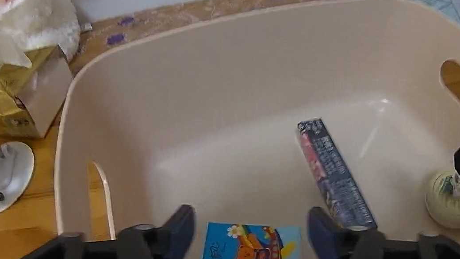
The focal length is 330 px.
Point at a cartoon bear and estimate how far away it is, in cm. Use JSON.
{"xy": [251, 253], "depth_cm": 20.5}
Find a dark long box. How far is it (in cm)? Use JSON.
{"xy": [336, 175], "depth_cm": 24.7}
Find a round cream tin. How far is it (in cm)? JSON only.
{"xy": [456, 199], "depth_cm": 21.9}
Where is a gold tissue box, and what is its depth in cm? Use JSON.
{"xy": [9, 97], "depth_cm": 27.6}
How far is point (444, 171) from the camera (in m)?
0.26
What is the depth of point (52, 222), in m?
0.25
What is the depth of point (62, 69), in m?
0.35
